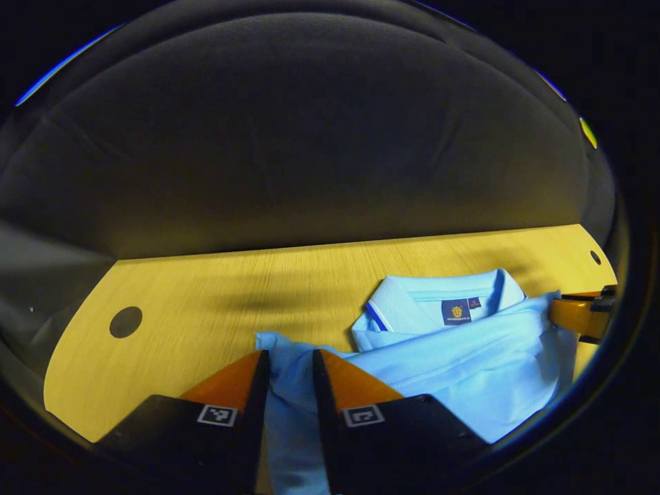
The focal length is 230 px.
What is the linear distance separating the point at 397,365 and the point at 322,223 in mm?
174

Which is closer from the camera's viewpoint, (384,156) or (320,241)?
(384,156)

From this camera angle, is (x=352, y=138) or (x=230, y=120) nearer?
(x=230, y=120)

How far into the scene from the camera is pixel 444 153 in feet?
0.542

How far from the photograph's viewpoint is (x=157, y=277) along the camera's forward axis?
0.764 ft

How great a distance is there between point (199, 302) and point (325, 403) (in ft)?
0.627

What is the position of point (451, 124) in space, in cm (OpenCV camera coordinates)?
(10.7, -11.4, 13.7)

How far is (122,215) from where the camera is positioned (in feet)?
0.564

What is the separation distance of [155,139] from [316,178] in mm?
143

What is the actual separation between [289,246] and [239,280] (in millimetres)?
78

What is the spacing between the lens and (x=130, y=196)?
0.505 feet

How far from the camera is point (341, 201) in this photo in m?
0.213

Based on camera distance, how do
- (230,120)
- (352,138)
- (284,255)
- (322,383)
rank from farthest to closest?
1. (284,255)
2. (352,138)
3. (230,120)
4. (322,383)

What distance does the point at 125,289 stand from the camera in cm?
21.0

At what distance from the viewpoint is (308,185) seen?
0.618 ft

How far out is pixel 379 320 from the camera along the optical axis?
174 mm

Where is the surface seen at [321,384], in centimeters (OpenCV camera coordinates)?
(-0.1, 7.8, 9.2)

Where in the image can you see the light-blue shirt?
[459,359]
